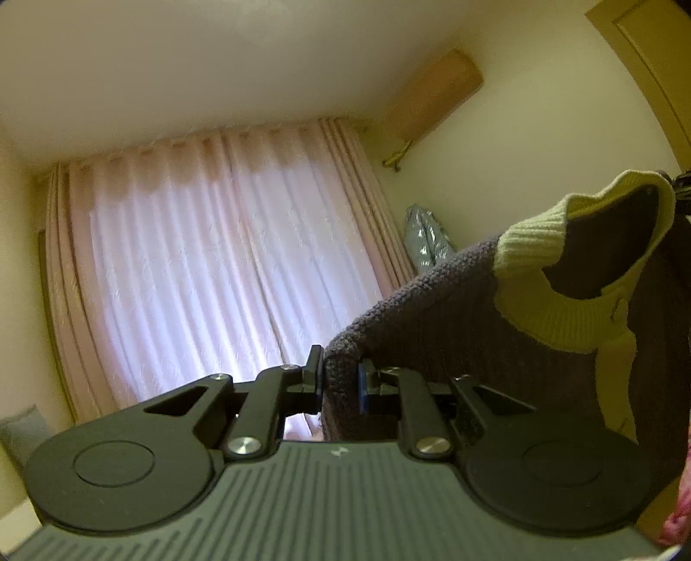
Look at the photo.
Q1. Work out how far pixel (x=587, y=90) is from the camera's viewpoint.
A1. The camera is 1246 mm from pixel (x=587, y=90).

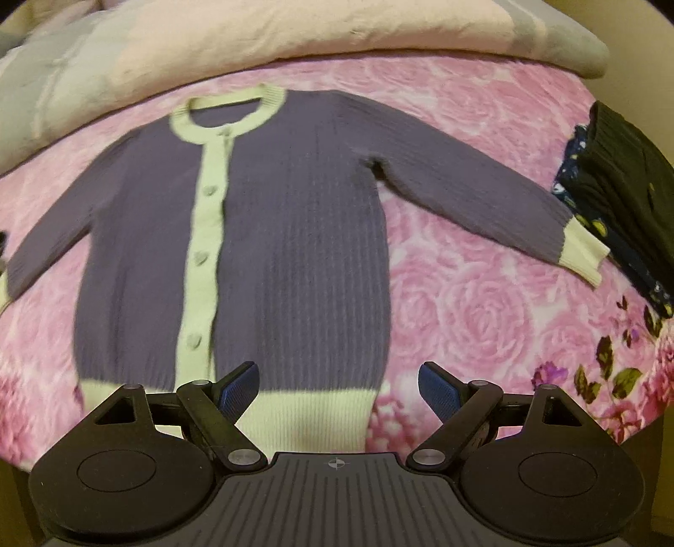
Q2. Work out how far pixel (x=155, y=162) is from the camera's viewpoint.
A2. The camera is 398 mm from pixel (x=155, y=162).

